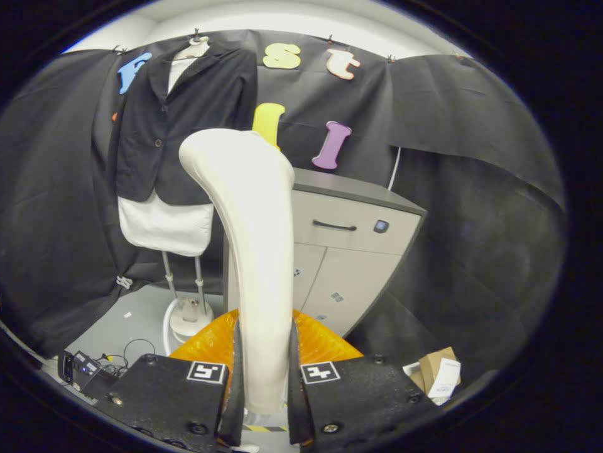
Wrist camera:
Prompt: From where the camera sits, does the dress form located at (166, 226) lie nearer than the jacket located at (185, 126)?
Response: no

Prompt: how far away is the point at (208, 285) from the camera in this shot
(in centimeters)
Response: 116.9 centimeters

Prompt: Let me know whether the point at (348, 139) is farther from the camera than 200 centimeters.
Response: no

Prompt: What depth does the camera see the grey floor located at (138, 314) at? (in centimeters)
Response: 92.6 centimeters

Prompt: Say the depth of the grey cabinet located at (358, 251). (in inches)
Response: 21.6 inches

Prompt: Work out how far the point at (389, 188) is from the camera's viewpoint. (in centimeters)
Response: 106.2 centimeters

